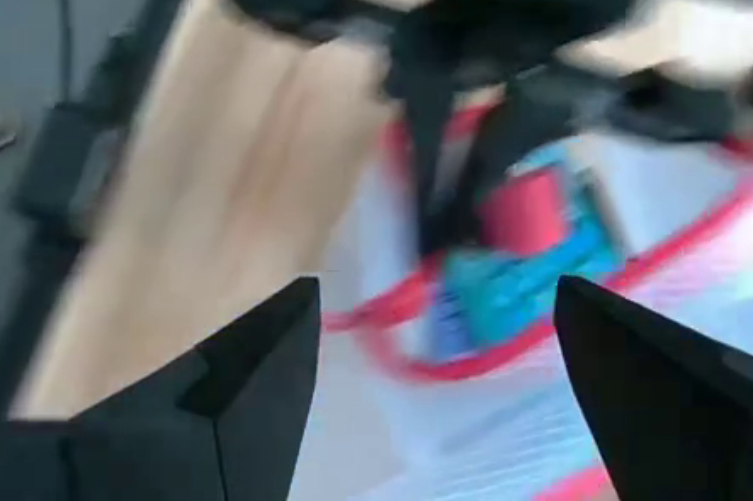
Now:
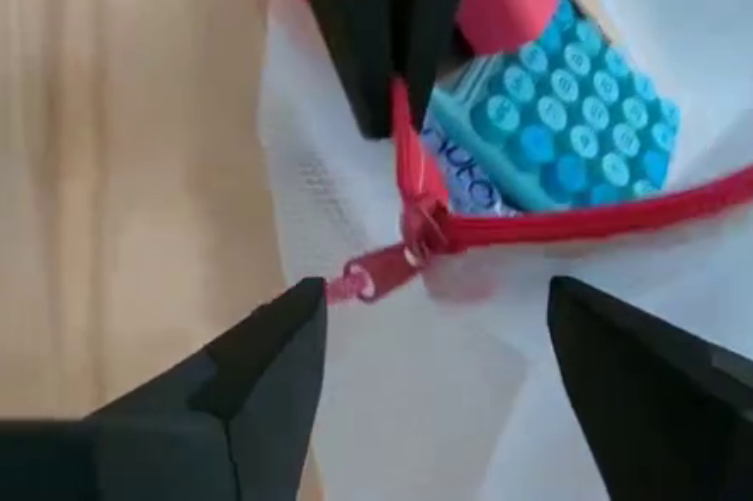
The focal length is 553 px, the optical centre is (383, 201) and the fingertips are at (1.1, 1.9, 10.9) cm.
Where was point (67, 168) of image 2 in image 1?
[235, 216]
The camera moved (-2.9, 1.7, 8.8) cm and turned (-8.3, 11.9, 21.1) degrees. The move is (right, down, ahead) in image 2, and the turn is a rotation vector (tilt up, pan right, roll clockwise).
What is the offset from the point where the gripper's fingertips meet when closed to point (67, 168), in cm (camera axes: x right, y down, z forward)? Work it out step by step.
In image 1: (235, 216)
Lens distortion: small
Corrected for the turn = (235, 216) rotated by (8.3, -11.9, -21.1) degrees = (107, 214)
Parallax in y = 214 - 168 = 46 px
Pixels from centre = 214 - 201 = 13 px
Depth = (focal length × move down - pixels from centre × move ahead) / parallax = (553 × 1.7 - 13 × 8.8) / 46 = (940.1 - 114.4) / 46 = 825.7 / 46 = 17.9 cm
Right of the camera = (x - centre x) × depth / focal length = (67 - 383) × 17.9 / 553 = -10.2 cm
Down from the camera = (y - centre y) × depth / focal length = (168 - 201) × 17.9 / 553 = -1.1 cm
From the fingertips = (right, down, depth) - fingertips = (-10.2, -1.1, 17.9) - (1.1, 1.9, 10.9) = (-11.3, -3.0, 7.0) cm
Between the fingers? no
